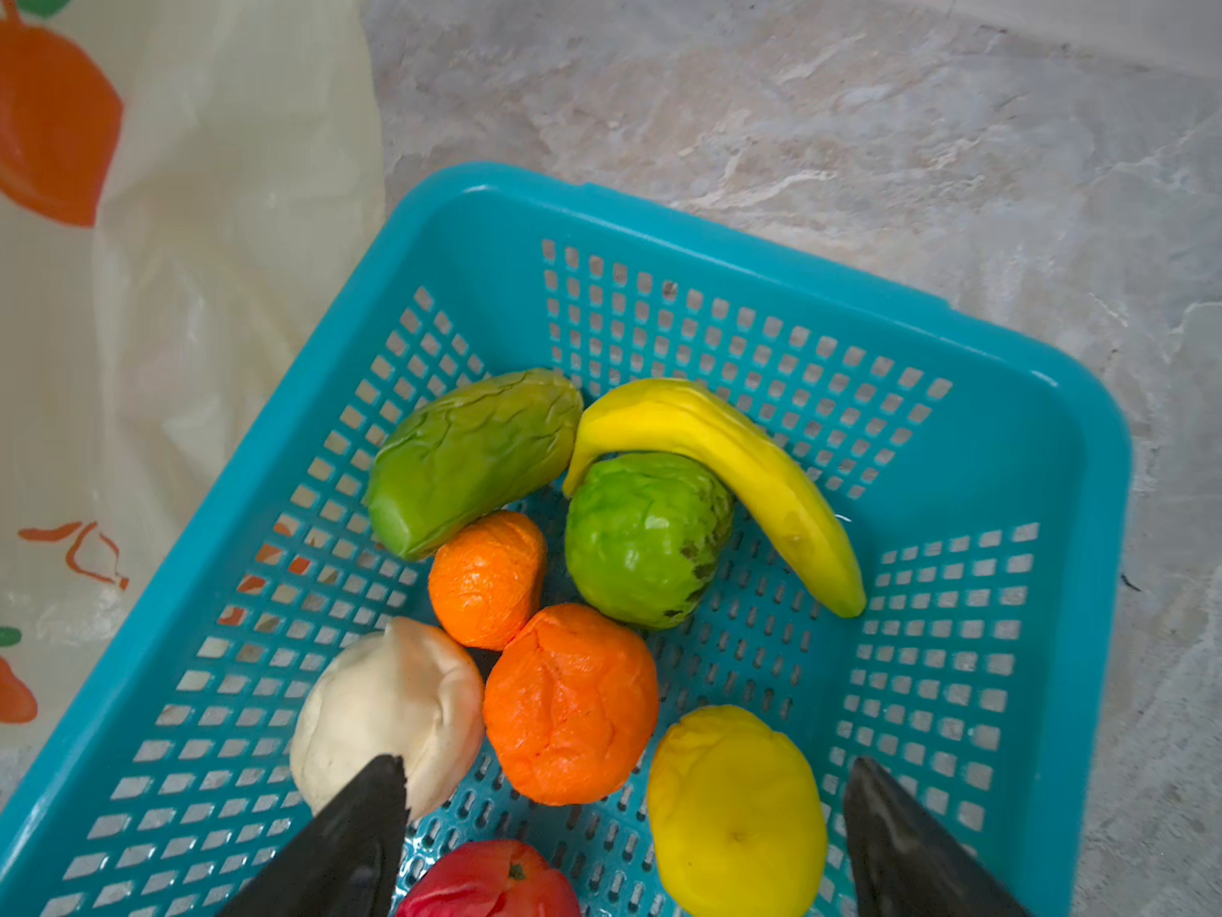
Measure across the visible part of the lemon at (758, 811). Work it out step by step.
Physical size ≈ 5.8 cm
Edges: (648, 811), (822, 811)
Size in pixels = 822 - 648 = 174 px
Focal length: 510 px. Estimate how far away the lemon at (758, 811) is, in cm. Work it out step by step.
Depth = focal length × physical size / size in pixels = 510 × 5.8 / 174 = 17.0 cm
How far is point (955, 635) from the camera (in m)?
0.176
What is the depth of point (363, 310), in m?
0.183
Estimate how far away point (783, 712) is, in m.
0.235
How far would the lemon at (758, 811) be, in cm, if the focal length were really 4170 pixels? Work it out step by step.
Depth = focal length × physical size / size in pixels = 4170 × 5.8 / 174 = 139.0 cm
